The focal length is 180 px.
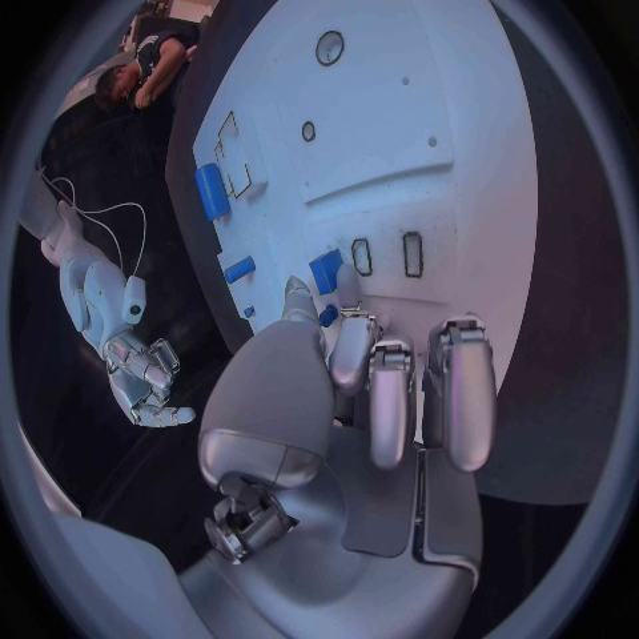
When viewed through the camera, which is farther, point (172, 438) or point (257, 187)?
point (172, 438)

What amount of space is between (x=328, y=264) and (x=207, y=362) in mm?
1079

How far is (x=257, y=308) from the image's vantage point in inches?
10.26

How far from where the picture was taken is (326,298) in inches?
7.13

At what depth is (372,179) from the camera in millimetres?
98

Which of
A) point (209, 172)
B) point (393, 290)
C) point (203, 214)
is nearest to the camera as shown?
point (393, 290)

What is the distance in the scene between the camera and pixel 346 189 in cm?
11.8

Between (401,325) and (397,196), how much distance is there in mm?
80

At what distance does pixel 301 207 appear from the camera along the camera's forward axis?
0.148 m

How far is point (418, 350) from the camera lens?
140 mm

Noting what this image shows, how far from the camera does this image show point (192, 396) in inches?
30.30

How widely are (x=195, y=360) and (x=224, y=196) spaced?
0.973 m

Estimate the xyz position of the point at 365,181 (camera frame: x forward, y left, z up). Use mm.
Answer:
(101, -27, 70)

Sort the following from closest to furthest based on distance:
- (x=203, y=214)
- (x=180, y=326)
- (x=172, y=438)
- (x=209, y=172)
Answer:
(x=209, y=172) < (x=203, y=214) < (x=172, y=438) < (x=180, y=326)

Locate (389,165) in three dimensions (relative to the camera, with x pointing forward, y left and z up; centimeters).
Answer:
(8.7, -3.9, 7.2)

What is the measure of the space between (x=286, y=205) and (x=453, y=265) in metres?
0.144

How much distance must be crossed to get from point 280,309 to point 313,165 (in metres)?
0.149

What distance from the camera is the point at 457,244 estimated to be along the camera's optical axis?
0.292 feet

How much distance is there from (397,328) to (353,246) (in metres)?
0.065

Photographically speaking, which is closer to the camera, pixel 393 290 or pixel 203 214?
pixel 393 290

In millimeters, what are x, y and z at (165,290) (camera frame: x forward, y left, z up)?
(726, 815, 120)

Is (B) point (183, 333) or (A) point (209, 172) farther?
(B) point (183, 333)

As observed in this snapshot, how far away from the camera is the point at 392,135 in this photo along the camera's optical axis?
3.06 inches
